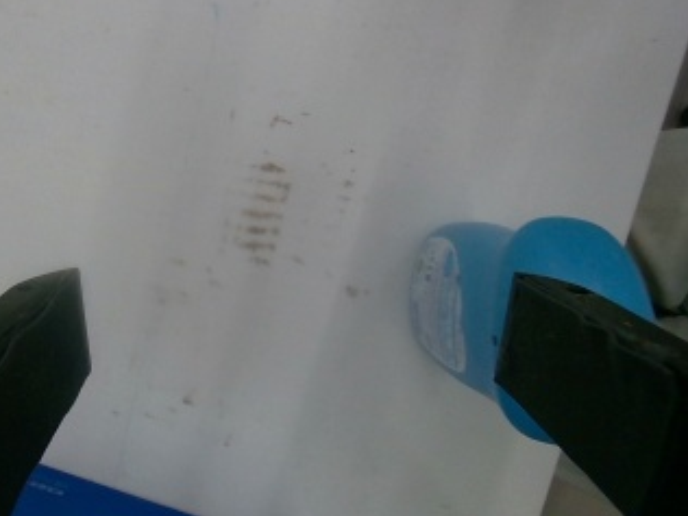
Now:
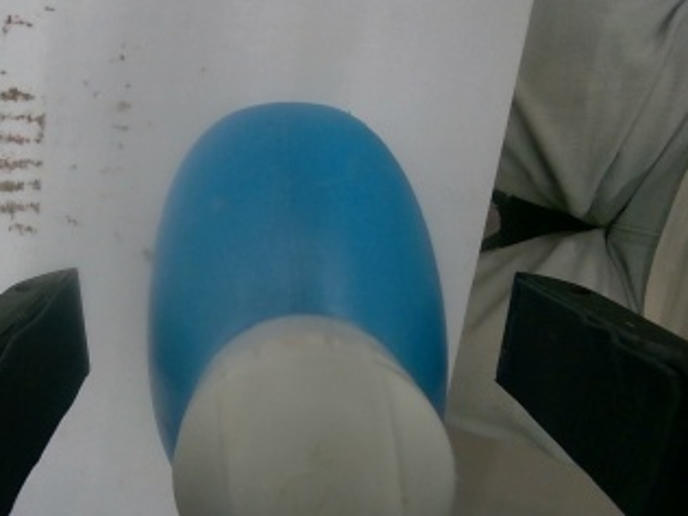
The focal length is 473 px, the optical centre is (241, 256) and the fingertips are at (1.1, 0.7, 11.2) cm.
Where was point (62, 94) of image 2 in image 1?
[304, 171]
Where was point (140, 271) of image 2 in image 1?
[343, 302]
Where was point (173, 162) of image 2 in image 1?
[378, 226]
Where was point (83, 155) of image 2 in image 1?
[313, 214]
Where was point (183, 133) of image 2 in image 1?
[389, 207]
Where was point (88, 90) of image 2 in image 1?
[324, 170]
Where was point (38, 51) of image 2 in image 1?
[292, 140]
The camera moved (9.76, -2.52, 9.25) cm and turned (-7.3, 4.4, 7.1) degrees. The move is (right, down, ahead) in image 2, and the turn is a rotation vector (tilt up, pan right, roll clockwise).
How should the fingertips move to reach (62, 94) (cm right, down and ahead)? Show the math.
Same point in image 1: (304, 171)
Lens distortion: small
Without the rotation = (304, 171) rotated by (7.3, -4.4, -7.1) degrees = (254, 103)
Shift in x = 254 - 62 = 192 px
Pixels from centre = 254 - 241 = 13 px
Depth = (focal length * move right - pixels from centre * move ahead) / shift = (473 * 9.76 - 13 * 9.25) / 192 = (4616.48 - 120.25) / 192 = 4496.23 / 192 = 23.4 cm
Right of the camera: about -9.0 cm
Down from the camera: about -8.1 cm
From the fingertips = (right, down, depth) - fingertips = (-9.0, -8.1, 23.4) - (1.1, 0.7, 11.2) = (-10.1, -8.8, 12.2) cm
Between the fingers? no
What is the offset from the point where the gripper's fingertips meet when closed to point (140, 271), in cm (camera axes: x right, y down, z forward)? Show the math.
Same point in image 1: (343, 302)
Lens distortion: small
Without the rotation = (343, 302) rotated by (7.3, -4.4, -7.1) degrees = (306, 231)
Shift in x = 306 - 140 = 166 px
Pixels from centre = 306 - 241 = 65 px
Depth = (focal length * move right - pixels from centre * move ahead) / shift = (473 * 9.76 - 65 * 9.25) / 166 = (4616.48 - 601.25) / 166 = 4015.23 / 166 = 24.2 cm
Right of the camera = (x - centre x) * depth / focal length = (140 - 241) * 24.2 / 473 = -5.2 cm
Down from the camera = (y - centre y) * depth / focal length = (271 - 256) * 24.2 / 473 = 0.8 cm
From the fingertips = (right, down, depth) - fingertips = (-5.2, 0.8, 24.2) - (1.1, 0.7, 11.2) = (-6.3, 0.1, 13.0) cm
Between the fingers? no
